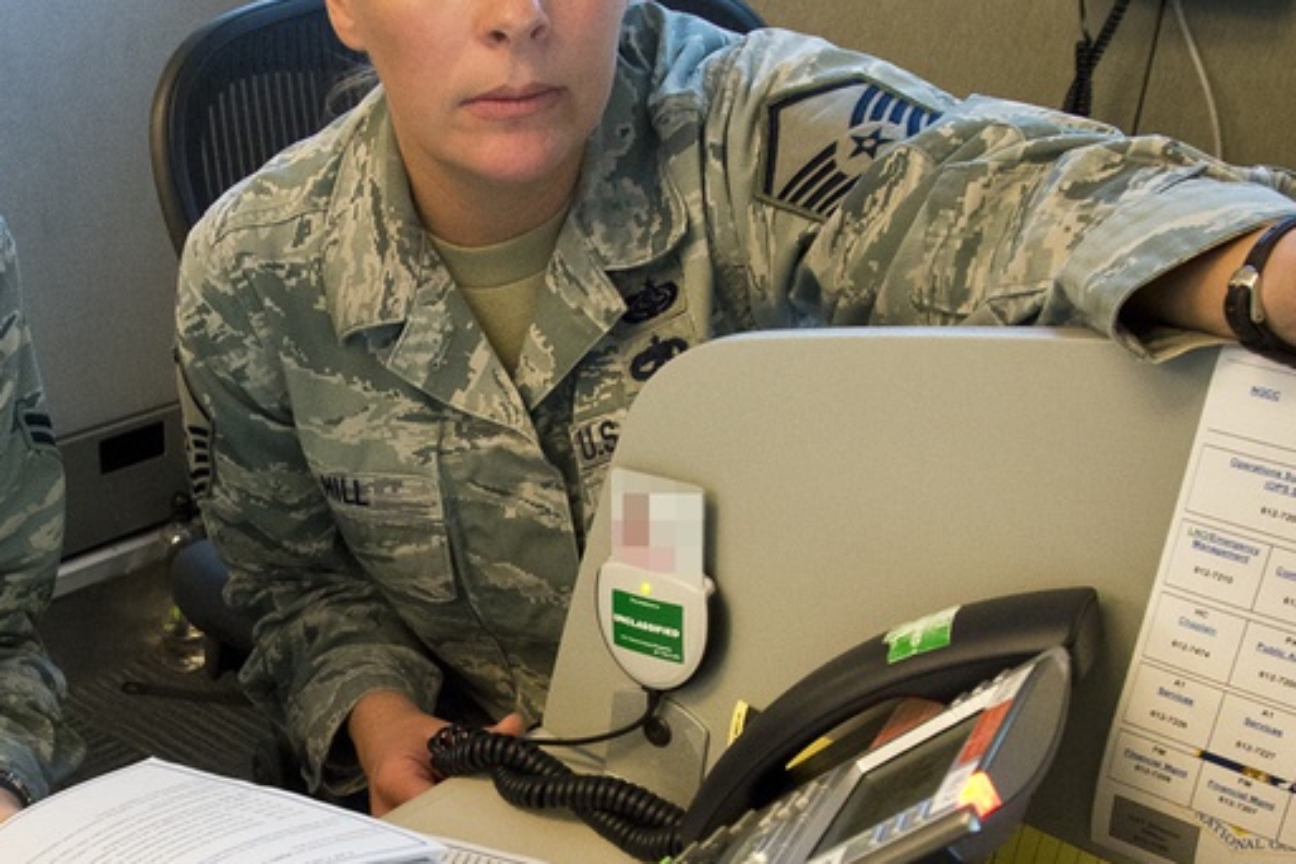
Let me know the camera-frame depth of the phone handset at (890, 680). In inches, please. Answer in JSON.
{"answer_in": 30.7}
